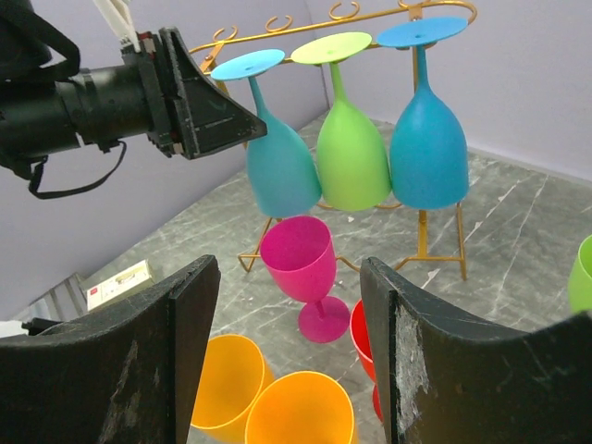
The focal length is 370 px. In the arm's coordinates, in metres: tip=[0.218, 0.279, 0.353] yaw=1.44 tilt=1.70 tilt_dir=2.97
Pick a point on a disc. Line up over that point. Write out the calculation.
Disc: pixel (426, 31)
Spot straight below the gripper: (358, 413)
Offset right in the picture ≈ 0.111 m
Offset up in the picture ≈ 0.237 m
Picture right, in the arm's axes = (cos(yaw), sin(yaw)) = (cos(1.44), sin(1.44)) = (0.130, 0.991)
Picture up, in the arm's axes = (-sin(yaw), cos(yaw)) = (-0.991, 0.130)
Move = offset right × picture right + offset up × picture up = 0.111 × (0.130, 0.991) + 0.237 × (-0.991, 0.130) = (-0.220, 0.141) m
Goal = tip + move = (0.218, 0.279) + (-0.220, 0.141) = (-0.002, 0.420) m
Distance to move = √((-0.220)² + 0.141²) = 0.261 m
Lined up to begin with (within 0.02 m)? 0.261 ≥ 0.02, so no
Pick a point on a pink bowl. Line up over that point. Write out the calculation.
Pink bowl: pixel (297, 247)
Spot straight below the gripper: (358, 413)
Offset right in the picture ≈ -0.059 m
Offset up in the picture ≈ 0.215 m
Picture right, in the arm's axes = (cos(yaw), sin(yaw)) = (cos(1.44), sin(1.44)) = (0.130, 0.991)
Picture up, in the arm's axes = (-sin(yaw), cos(yaw)) = (-0.991, 0.130)
Move = offset right × picture right + offset up × picture up = -0.059 × (0.130, 0.991) + 0.215 × (-0.991, 0.130) = (-0.221, -0.031) m
Goal = tip + move = (0.218, 0.279) + (-0.221, -0.031) = (-0.003, 0.248) m
Distance to move = √((-0.221)² + (-0.031)²) = 0.223 m
Lined up to begin with (within 0.02 m)? 0.223 ≥ 0.02, so no
